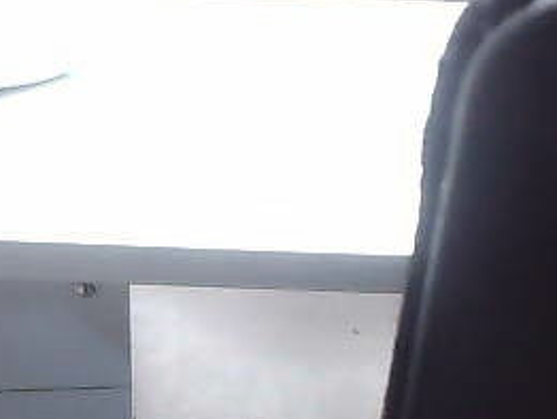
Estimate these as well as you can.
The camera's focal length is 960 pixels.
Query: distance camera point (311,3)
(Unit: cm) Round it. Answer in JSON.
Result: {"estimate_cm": 101}
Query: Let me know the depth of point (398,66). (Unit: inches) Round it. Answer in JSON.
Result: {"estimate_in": 33}
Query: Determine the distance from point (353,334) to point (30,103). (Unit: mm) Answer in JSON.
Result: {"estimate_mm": 1245}
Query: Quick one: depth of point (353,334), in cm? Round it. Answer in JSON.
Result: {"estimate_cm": 186}
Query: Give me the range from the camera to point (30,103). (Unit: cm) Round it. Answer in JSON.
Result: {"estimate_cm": 70}
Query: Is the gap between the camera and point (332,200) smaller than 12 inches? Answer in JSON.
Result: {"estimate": false}
